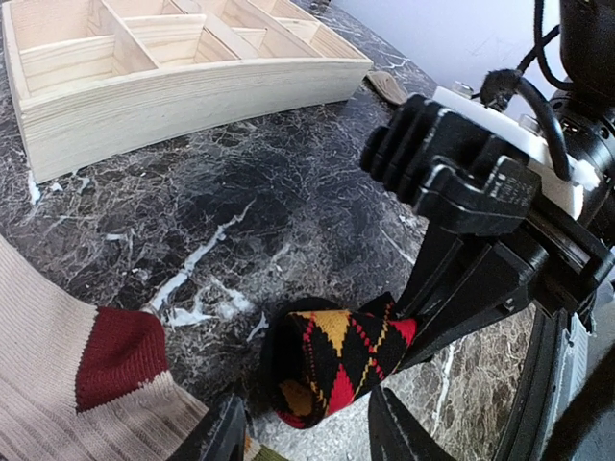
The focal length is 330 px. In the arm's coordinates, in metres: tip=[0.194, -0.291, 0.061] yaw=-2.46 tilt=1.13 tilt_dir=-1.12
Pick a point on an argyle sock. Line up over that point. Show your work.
Argyle sock: pixel (328, 354)
Going straight down, the gripper lands at: (254, 418)
Offset right in the image ≈ 0.014 m
Offset up in the image ≈ 0.022 m
Image right, in the arm's axes = (cos(yaw), sin(yaw)) = (cos(-2.46), sin(-2.46)) = (-0.777, -0.630)
Image up, in the arm's axes = (-sin(yaw), cos(yaw)) = (0.630, -0.777)
Move = offset right · image right + offset up · image up = 0.014 · (-0.777, -0.630) + 0.022 · (0.630, -0.777) = (0.003, -0.026) m
Goal = tip + move = (0.194, -0.291) + (0.003, -0.026) = (0.197, -0.317) m
Distance to move = √(0.003² + (-0.026)²) = 0.026 m
Lined up to begin with (within 0.02 m)? 0.026 ≥ 0.02, so no
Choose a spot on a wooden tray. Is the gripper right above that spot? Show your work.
Wooden tray: pixel (120, 55)
Going straight down, the gripper lands at: (254, 418)
Offset right in the image ≈ -0.127 m
Offset up in the image ≈ 0.192 m
Image right, in the arm's axes = (cos(yaw), sin(yaw)) = (cos(-2.46), sin(-2.46)) = (-0.777, -0.630)
Image up, in the arm's axes = (-sin(yaw), cos(yaw)) = (0.630, -0.777)
Move = offset right · image right + offset up · image up = -0.127 · (-0.777, -0.630) + 0.192 · (0.630, -0.777) = (0.220, -0.069) m
Goal = tip + move = (0.194, -0.291) + (0.220, -0.069) = (0.414, -0.360) m
Distance to move = √(0.220² + (-0.069)²) = 0.231 m
Lined up (within 0.02 m)? 0.231 ≥ 0.02, so no
